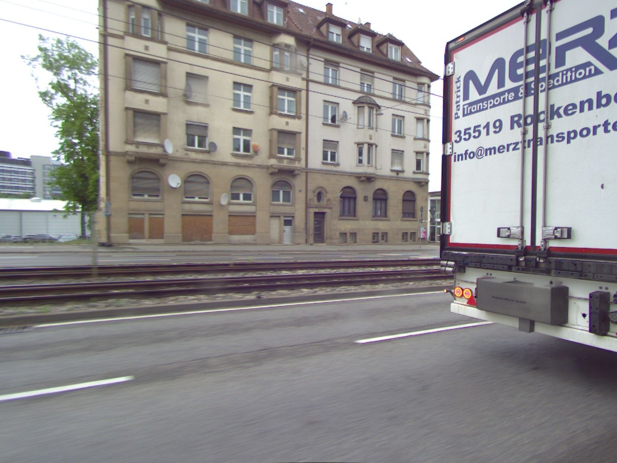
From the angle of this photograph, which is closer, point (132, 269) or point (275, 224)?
point (132, 269)

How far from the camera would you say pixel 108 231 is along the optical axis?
80.8ft

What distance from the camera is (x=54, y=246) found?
20906 mm

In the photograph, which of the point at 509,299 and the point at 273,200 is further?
the point at 273,200

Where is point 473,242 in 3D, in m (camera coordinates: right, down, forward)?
(1.68, 0.11, 3.80)

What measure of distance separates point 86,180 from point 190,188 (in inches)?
801

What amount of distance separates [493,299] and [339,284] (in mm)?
5877

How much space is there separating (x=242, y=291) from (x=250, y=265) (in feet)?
14.3

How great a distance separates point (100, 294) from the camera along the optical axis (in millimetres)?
7749

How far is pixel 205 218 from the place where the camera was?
27843mm

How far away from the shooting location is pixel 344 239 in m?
33.6

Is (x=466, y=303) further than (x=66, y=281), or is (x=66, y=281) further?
(x=66, y=281)

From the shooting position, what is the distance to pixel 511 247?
3446 millimetres

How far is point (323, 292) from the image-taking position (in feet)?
28.6

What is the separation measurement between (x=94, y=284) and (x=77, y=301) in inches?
73.1

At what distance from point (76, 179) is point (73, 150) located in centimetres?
282

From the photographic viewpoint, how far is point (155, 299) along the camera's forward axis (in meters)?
7.32

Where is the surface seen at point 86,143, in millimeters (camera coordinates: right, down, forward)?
(-21504, -8198, 37710)

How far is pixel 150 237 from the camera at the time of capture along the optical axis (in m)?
25.7

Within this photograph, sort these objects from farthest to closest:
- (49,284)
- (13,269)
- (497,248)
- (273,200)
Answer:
(273,200)
(13,269)
(49,284)
(497,248)

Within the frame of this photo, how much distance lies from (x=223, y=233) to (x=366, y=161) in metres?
14.1

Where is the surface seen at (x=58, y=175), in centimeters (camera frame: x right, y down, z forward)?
(-2384, -515, 3722)

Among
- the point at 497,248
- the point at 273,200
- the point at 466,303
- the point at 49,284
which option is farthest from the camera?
the point at 273,200
